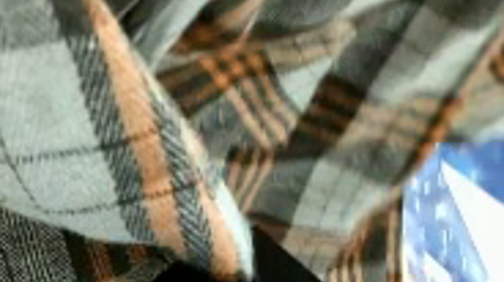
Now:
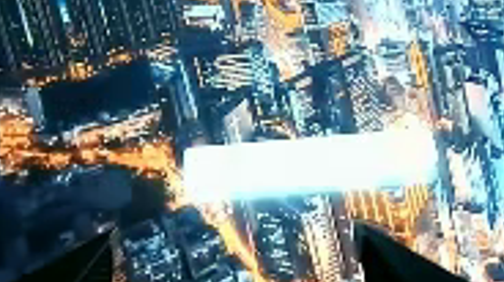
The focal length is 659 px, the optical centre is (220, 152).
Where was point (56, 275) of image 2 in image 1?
on the gripper
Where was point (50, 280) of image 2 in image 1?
on the gripper
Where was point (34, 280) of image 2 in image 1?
on the gripper
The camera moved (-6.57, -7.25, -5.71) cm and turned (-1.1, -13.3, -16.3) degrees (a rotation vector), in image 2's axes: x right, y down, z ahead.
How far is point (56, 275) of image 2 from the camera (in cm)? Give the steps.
Match in image 1: it moves with the camera, so can't triangulate
Estimated depth ≈ 12.1 cm
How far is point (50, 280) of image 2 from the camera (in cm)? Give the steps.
Match in image 1: it moves with the camera, so can't triangulate
Estimated depth ≈ 11.8 cm
